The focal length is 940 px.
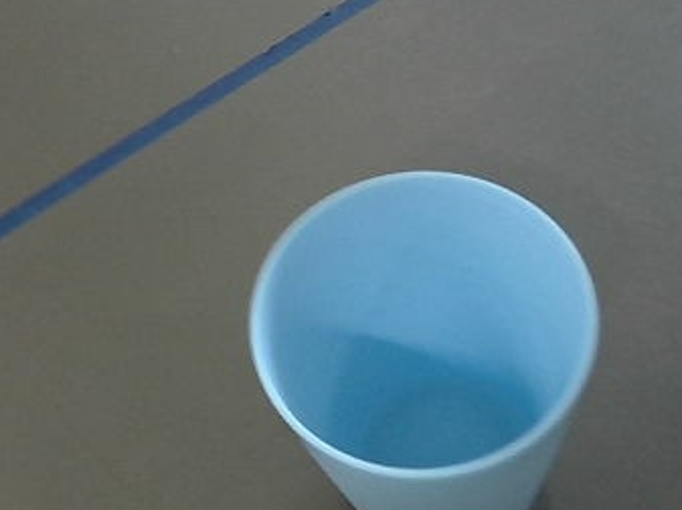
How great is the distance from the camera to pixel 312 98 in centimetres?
37.2

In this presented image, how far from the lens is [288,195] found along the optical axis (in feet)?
1.131

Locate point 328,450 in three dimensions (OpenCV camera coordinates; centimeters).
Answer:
(-0.3, 4.0, 19.3)

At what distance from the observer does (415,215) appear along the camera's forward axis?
24.1 centimetres

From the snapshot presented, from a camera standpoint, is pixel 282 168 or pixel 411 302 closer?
pixel 411 302

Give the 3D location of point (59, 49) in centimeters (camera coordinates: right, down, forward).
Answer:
(-11.9, -8.7, 40.9)

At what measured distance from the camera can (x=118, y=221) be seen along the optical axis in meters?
0.348

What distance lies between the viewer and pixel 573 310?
0.216 m

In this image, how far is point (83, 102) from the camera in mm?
388

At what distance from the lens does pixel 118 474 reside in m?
0.289

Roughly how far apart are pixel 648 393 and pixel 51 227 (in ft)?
0.715

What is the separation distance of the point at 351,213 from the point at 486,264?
3.9cm

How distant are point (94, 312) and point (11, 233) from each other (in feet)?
0.174

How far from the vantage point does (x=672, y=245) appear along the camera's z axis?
0.309 metres

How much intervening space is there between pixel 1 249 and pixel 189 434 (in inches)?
4.35

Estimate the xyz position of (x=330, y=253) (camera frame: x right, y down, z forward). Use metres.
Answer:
(-0.003, 0.000, 0.239)

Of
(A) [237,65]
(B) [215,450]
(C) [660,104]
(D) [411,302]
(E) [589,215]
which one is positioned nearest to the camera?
(D) [411,302]

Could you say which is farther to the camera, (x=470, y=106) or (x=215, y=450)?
(x=470, y=106)

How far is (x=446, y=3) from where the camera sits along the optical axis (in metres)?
0.393

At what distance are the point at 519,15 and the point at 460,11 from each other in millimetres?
24

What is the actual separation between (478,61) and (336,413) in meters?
0.171

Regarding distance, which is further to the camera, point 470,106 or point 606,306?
point 470,106

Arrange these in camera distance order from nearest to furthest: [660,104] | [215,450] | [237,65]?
[215,450]
[660,104]
[237,65]
